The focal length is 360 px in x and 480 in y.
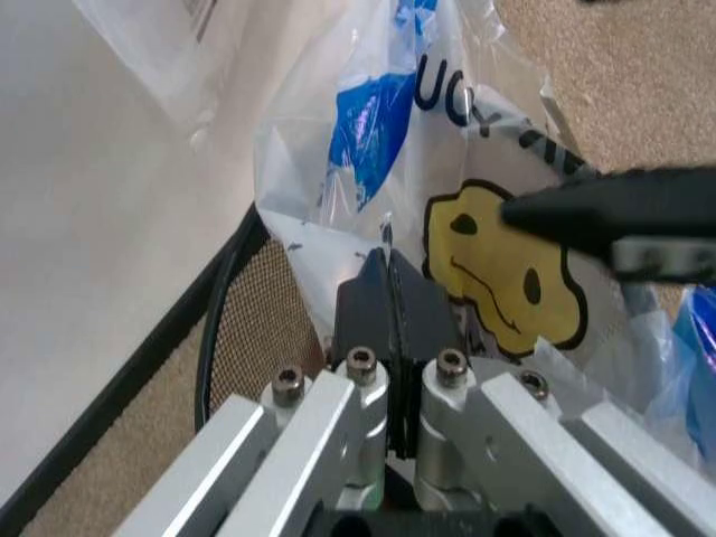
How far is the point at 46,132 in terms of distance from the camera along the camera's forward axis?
0.946 ft

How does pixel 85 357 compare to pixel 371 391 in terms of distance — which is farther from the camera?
pixel 85 357

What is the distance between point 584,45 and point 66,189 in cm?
62.0

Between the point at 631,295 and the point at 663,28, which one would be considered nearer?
the point at 631,295

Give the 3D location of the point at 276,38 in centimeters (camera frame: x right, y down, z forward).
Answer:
(-8.2, -18.5, 37.9)

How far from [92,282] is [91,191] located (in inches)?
3.36

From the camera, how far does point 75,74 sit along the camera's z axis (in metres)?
0.282

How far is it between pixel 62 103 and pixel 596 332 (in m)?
0.388

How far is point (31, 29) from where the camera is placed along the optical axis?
0.830 feet

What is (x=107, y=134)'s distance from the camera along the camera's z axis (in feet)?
1.047

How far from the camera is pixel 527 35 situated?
1.688 feet

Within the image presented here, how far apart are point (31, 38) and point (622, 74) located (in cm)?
61.7

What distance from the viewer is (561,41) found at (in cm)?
49.9

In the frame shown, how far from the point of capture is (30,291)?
1.124 feet

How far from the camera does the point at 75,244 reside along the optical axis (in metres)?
0.349

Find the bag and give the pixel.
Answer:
(491, 214)

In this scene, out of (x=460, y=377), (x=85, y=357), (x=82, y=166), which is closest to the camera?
(x=460, y=377)

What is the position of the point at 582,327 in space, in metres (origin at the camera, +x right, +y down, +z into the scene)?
(0.116, 0.020, 0.183)
